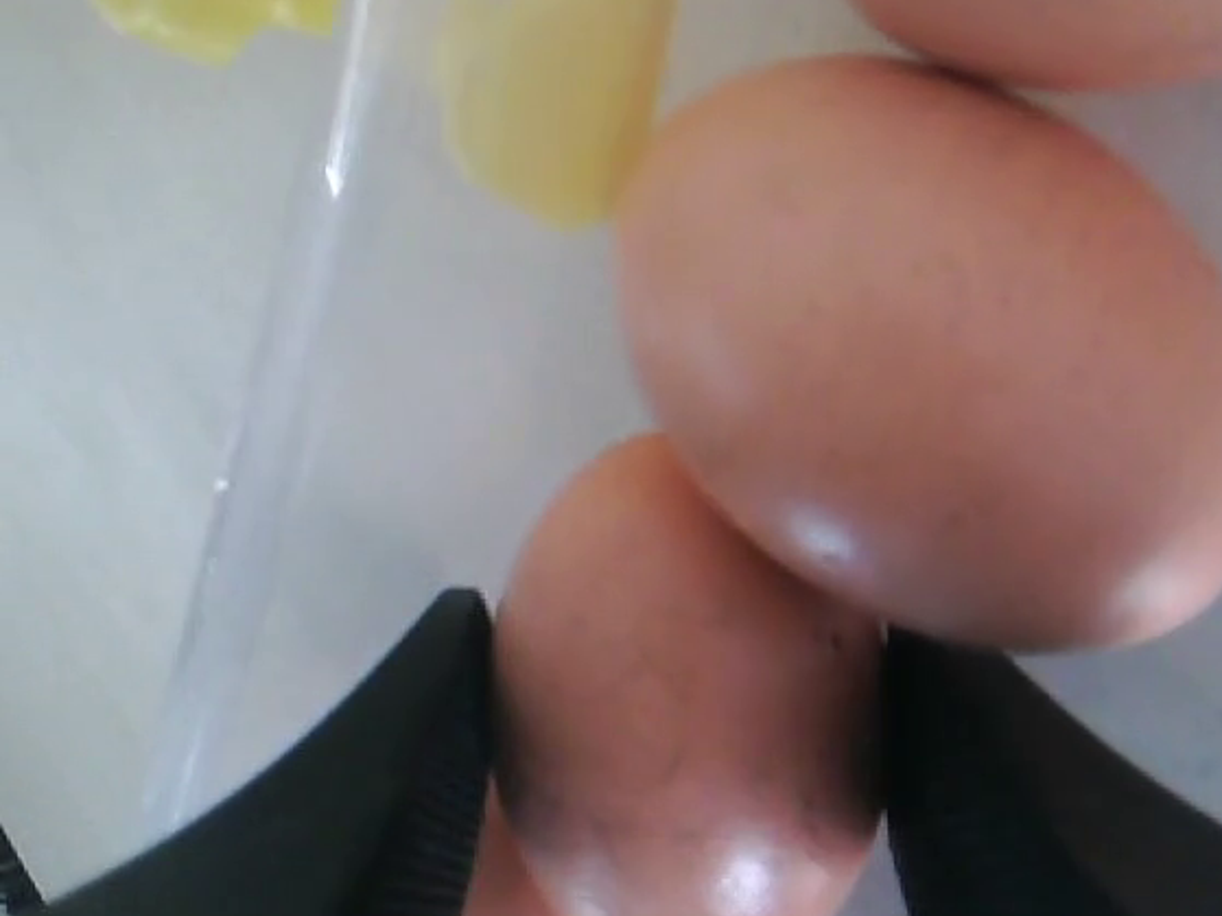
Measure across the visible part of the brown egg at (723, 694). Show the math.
True span ≈ 3.6 cm
Edges: (499, 694), (877, 694)
Span in pixels = 877 − 499 = 378 px
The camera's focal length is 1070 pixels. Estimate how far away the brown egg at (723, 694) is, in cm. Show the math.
Depth = focal length × true span ÷ span in pixels = 1070 × 3.6 ÷ 378 = 10.2 cm
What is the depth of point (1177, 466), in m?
0.08
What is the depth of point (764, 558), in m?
0.10
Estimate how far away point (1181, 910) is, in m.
0.06
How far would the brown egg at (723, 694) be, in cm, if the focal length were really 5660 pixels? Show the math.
Depth = focal length × true span ÷ span in pixels = 5660 × 3.6 ÷ 378 = 53.9 cm
